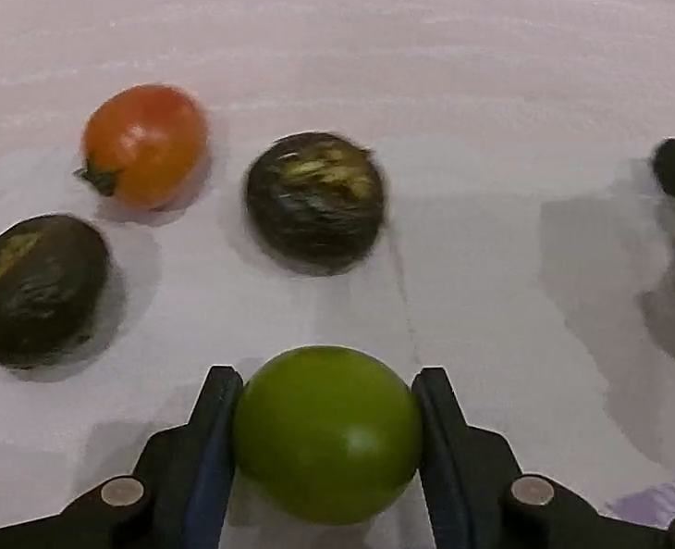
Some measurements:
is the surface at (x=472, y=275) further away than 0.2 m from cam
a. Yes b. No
b
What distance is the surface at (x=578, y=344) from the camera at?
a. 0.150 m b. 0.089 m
a
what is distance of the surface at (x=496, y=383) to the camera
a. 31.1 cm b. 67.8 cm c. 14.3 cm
c
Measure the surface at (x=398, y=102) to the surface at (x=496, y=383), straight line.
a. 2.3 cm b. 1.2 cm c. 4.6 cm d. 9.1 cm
d
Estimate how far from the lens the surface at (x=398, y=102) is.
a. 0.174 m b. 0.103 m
a
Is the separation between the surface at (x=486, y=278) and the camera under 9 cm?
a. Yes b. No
b
